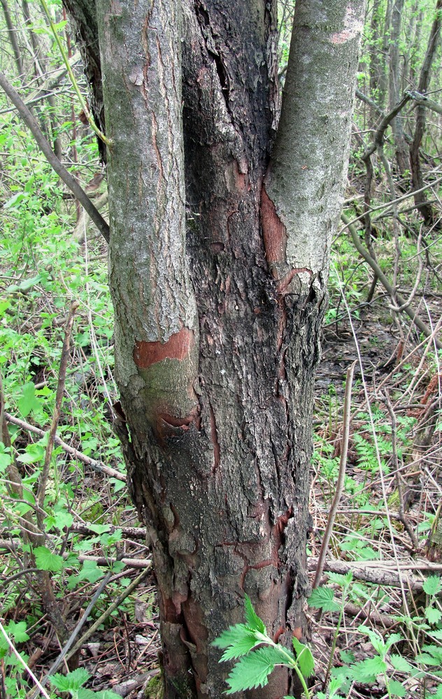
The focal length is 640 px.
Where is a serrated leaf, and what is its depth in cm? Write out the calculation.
Pixel: (252, 669)
Endpoints: (226, 692), (276, 651)
Span in the image = sqrt((276 - 226)**2 + (692 - 651)**2) = 65 px
Physical span ~ 7.5 cm
Distance = focal length * physical span / span in the image = 640 * 7.5 / 65 = 73.8 cm
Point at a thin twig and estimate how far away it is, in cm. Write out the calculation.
Pixel: (57, 410)
Endpoints: (38, 525), (74, 301)
Span in the image = sqrt((74 - 38)**2 + (525 - 301)**2) = 227 px
Physical span ~ 34.1 cm
Distance = focal length * physical span / span in the image = 640 * 34.1 / 227 = 96.1 cm
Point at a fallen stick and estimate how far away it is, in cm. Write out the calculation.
Pixel: (68, 449)
Endpoints: (4, 414), (124, 479)
Span in the image = sqrt((124 - 4)**2 + (479 - 414)**2) = 136 px
Physical span ~ 27.9 cm
Distance = focal length * physical span / span in the image = 640 * 27.9 / 136 = 131.3 cm
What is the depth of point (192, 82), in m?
0.744
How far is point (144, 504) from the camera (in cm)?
87.0
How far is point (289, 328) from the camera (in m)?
0.830
